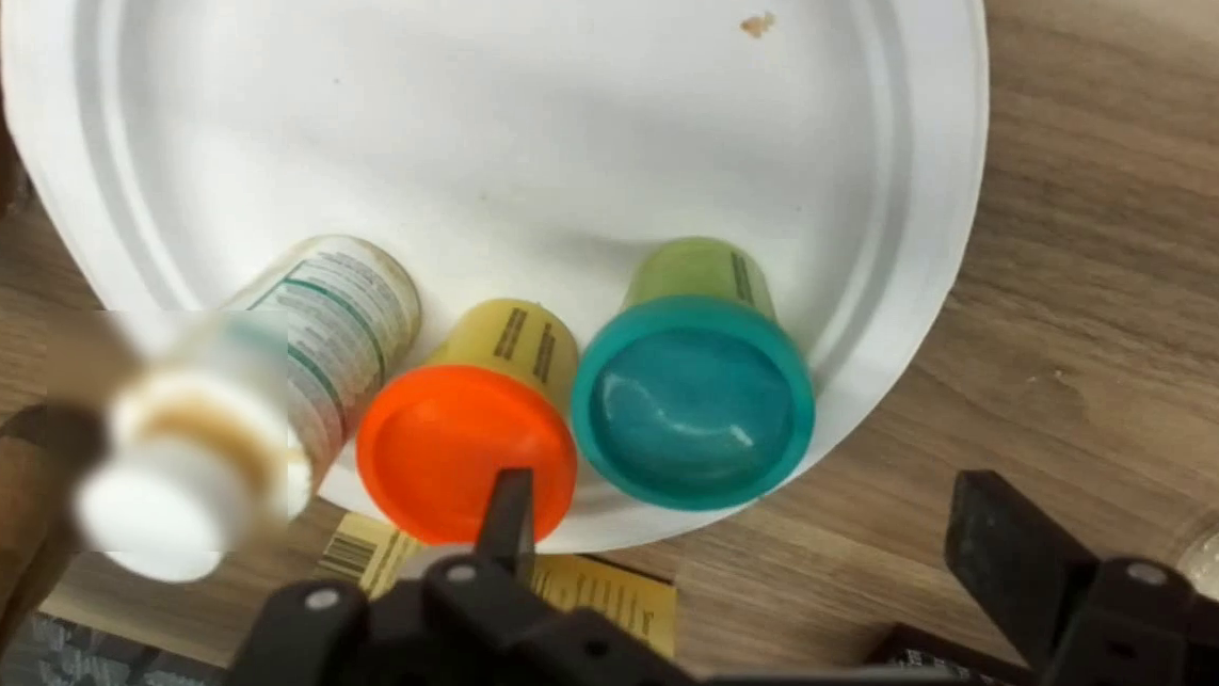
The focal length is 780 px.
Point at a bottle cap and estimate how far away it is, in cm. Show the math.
Location: (164, 499)
Opposite edges: (103, 465), (228, 548)
Size in pixels = sqrt((228 - 103)**2 + (548 - 465)**2) = 150 px
Actual size ~ 2.5 cm
Depth = focal length * actual size / size in pixels = 780 * 2.5 / 150 = 13.0 cm
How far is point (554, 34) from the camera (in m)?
0.17
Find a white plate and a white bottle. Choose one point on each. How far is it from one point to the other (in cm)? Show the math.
White plate: pixel (520, 137), depth ~ 18.8 cm
White bottle: pixel (236, 419), depth ~ 14.6 cm
Offset in the image plane ~ 8.2 cm
Depth offset = 18.8 - 14.6 = 4.2 cm
Straight-line distance = sqrt(offset in the image plane**2 + depth offset**2) = sqrt(8.2**2 + 4.2**2) = 9.2 cm
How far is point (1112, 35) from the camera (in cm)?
16.3
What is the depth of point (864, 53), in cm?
16.4
